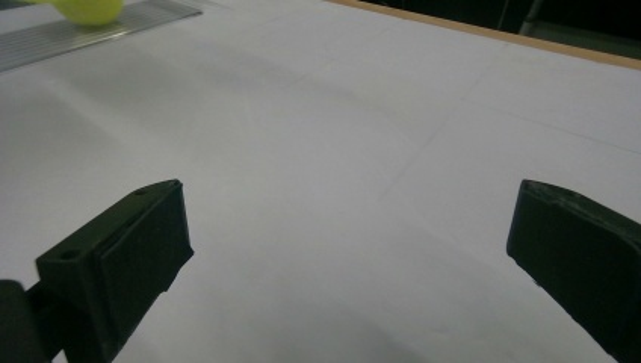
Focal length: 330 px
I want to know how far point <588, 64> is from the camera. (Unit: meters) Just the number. 0.304
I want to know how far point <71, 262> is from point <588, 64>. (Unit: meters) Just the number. 0.403
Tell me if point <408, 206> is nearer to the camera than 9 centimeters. No
